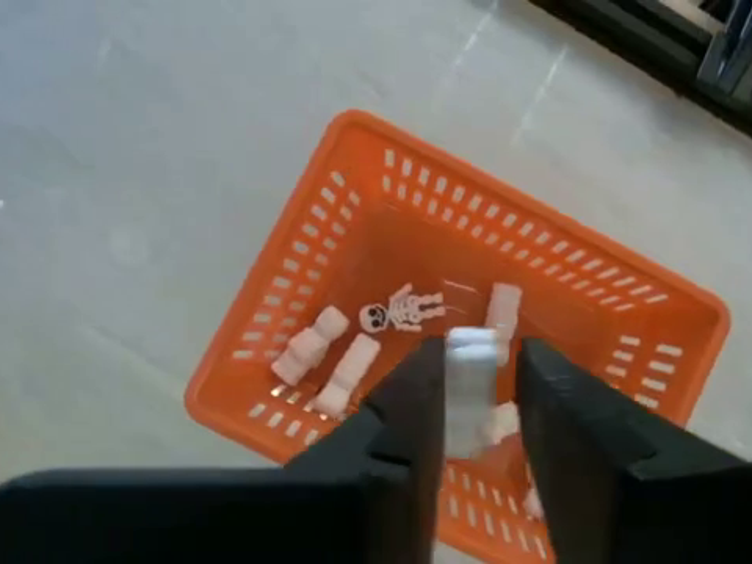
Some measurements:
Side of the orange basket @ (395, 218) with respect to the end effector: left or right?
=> left
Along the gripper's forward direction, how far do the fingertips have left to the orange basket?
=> 4.7 inches
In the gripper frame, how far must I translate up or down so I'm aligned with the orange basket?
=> 0.1 inches up
